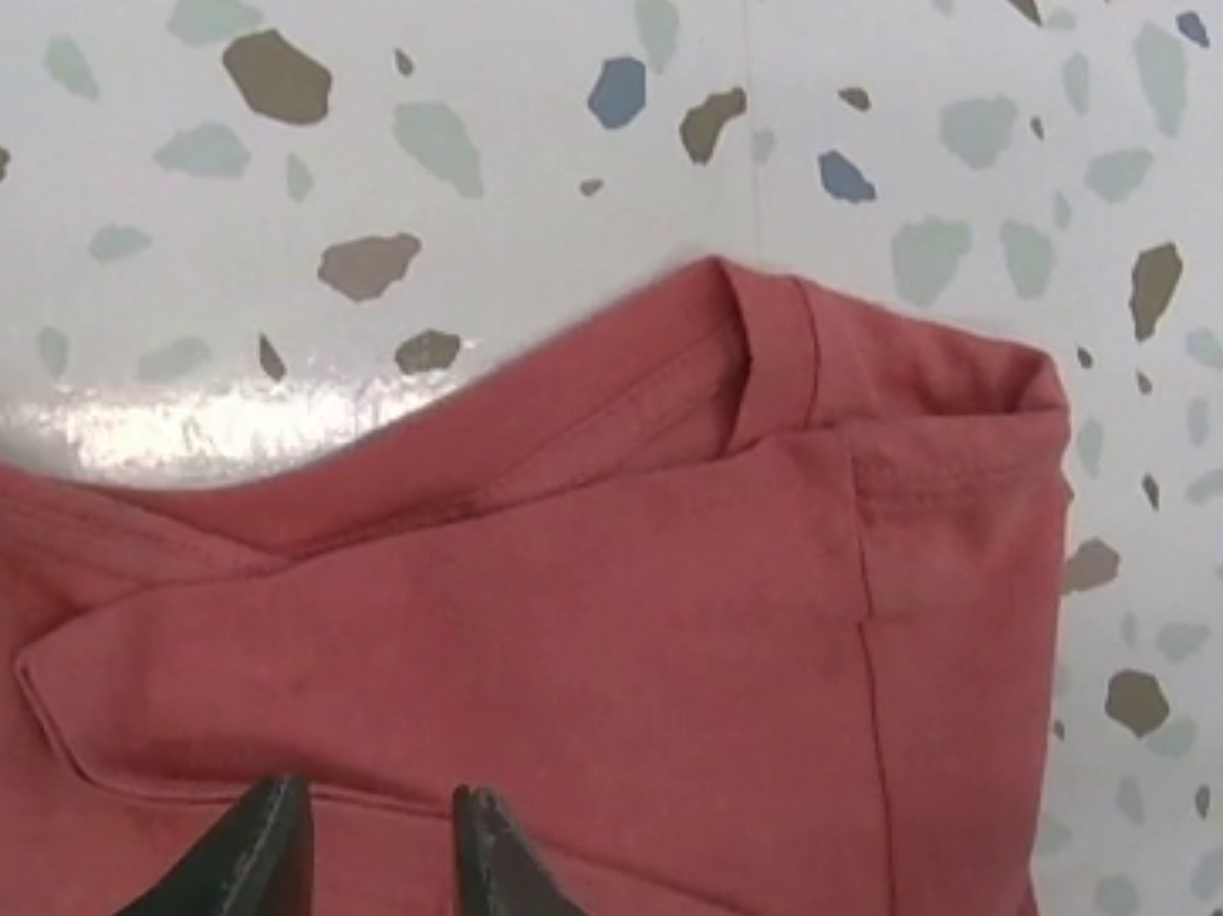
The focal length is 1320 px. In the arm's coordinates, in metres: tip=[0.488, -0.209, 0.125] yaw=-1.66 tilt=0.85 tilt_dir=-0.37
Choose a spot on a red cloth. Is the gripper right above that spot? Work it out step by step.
Red cloth: pixel (704, 586)
Where the gripper would land: (238, 701)
Offset right in the picture ≈ 0.095 m
Offset up in the picture ≈ 0.021 m
Picture right, in the arm's axes = (cos(yaw), sin(yaw)) = (cos(-1.66), sin(-1.66)) = (-0.089, -0.996)
Picture up, in the arm's axes = (-sin(yaw), cos(yaw)) = (0.996, -0.089)
Move = offset right * picture right + offset up * picture up = 0.095 * (-0.089, -0.996) + 0.021 * (0.996, -0.089) = (0.012, -0.096) m
New position = tip + move = (0.488, -0.209) + (0.012, -0.096) = (0.500, -0.305) m
Distance to move = sqrt(0.012^2 + (-0.096)^2) = 0.097 m
Lined up (within 0.02 m)? 0.097 >= 0.02, so no
